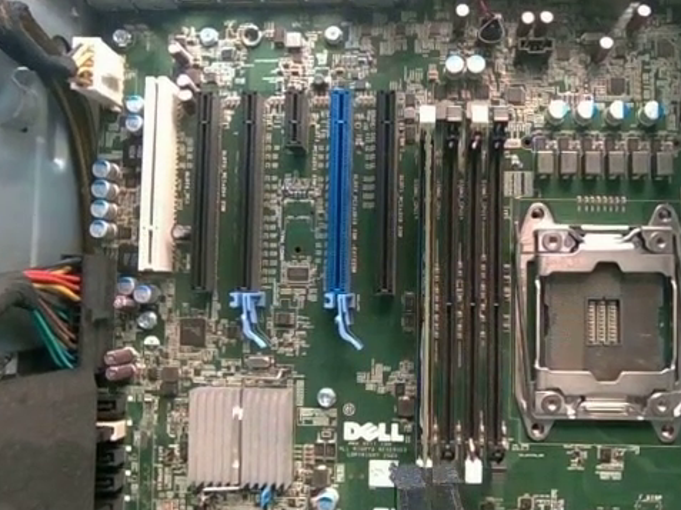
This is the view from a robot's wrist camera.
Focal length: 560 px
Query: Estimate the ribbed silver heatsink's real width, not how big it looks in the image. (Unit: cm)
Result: 4.5 cm.
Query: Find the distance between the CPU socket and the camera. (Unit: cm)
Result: 24.7 cm.
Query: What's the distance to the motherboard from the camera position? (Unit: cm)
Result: 25.7 cm.
